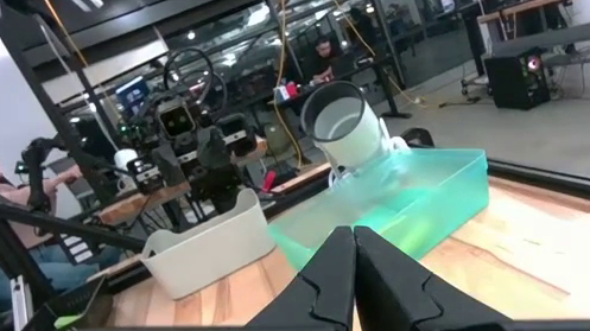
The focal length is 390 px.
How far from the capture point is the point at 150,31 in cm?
435.3

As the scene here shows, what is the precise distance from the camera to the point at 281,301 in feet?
0.216

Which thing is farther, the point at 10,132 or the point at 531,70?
the point at 10,132

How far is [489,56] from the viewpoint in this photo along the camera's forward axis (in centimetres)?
330.0

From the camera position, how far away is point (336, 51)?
4.472 metres

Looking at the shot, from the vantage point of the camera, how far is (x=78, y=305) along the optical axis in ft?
2.245

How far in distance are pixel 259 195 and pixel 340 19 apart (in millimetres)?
4080

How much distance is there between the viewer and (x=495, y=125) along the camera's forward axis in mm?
3139

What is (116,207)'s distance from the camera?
1.631 meters

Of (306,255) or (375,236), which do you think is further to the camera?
(306,255)

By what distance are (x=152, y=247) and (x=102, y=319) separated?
0.128 meters

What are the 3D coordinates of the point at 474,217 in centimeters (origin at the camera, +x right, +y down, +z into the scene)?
(21.9, 6.4, 45.9)

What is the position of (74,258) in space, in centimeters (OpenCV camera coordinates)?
(-93.1, 39.3, 168.3)

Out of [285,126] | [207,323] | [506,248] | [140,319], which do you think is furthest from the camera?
[285,126]

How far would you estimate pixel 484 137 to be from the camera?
2984mm

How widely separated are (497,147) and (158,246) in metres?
2.665

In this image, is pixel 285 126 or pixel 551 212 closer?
pixel 551 212

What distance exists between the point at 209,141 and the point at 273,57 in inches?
158.84

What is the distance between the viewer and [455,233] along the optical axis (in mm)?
446

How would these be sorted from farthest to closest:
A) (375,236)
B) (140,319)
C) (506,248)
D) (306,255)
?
(140,319), (306,255), (506,248), (375,236)

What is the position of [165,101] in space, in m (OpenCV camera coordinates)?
(-0.192, -0.095, 0.598)

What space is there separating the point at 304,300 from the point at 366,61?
4.691 metres

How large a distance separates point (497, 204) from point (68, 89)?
14.425 ft
